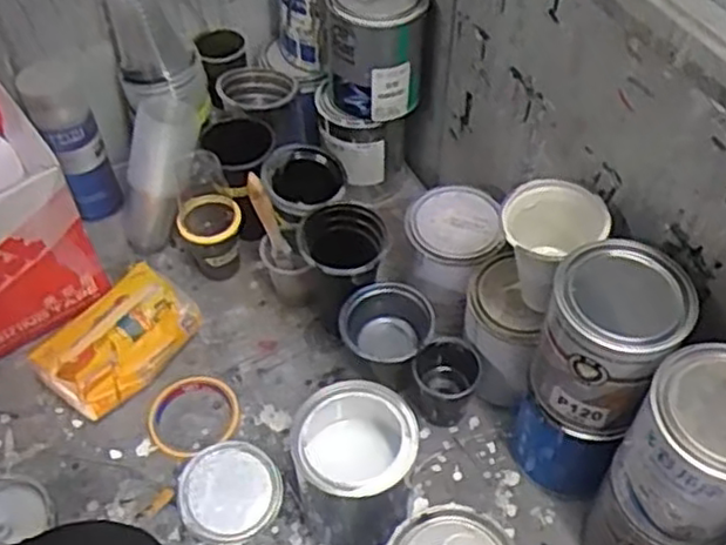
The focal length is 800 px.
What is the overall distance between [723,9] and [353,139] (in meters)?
0.507

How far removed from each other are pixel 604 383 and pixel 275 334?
16.68 inches

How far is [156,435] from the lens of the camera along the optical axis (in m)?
0.855

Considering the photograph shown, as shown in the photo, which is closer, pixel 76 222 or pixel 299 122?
pixel 76 222

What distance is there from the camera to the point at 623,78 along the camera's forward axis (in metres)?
0.633

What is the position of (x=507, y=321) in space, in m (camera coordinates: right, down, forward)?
(0.140, 0.047, 0.772)

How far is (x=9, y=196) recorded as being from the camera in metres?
0.830

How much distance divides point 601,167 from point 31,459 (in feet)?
2.097

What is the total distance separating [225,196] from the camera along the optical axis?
927 mm

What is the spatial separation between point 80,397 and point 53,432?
0.150 ft

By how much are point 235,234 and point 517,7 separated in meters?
0.405

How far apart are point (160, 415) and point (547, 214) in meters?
0.462

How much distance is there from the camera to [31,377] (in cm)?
90.3

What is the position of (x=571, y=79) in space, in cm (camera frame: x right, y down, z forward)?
(18.3, -16.9, 69.6)

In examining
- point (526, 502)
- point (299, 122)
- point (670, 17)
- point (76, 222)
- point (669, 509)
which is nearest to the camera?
point (670, 17)

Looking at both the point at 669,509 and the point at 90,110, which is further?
the point at 90,110

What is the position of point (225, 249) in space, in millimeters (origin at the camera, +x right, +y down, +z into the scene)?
(-161, -27, 951)

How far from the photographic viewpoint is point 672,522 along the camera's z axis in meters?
0.597

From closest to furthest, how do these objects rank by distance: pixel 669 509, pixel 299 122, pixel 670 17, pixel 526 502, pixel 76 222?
pixel 670 17
pixel 669 509
pixel 526 502
pixel 76 222
pixel 299 122

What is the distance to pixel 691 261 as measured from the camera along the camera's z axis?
2.098ft

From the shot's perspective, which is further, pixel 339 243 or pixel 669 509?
pixel 339 243

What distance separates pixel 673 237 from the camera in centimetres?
64.8

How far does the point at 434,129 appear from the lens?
98.3 centimetres
